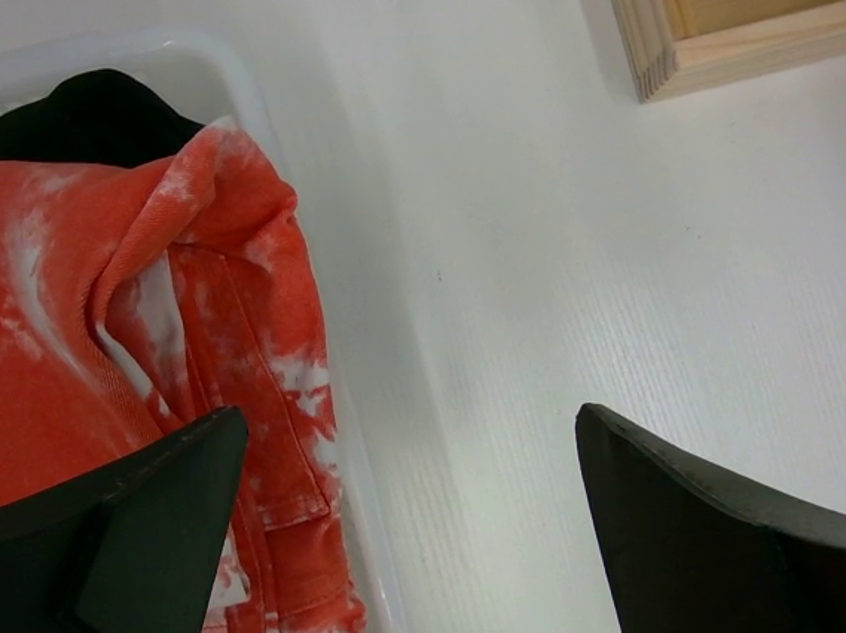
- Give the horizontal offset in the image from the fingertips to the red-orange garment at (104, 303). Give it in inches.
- 3.7 in to the left
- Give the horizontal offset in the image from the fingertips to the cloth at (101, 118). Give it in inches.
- 5.2 in to the left
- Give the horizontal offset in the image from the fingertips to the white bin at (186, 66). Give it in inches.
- 4.2 in to the left
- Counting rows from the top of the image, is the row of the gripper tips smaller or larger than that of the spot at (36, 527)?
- smaller
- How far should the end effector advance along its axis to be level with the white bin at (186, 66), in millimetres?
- ~198 mm
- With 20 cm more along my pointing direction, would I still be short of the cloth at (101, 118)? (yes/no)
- no
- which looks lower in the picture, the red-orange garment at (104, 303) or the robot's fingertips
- the robot's fingertips
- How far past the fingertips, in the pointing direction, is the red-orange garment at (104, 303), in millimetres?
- ~41 mm
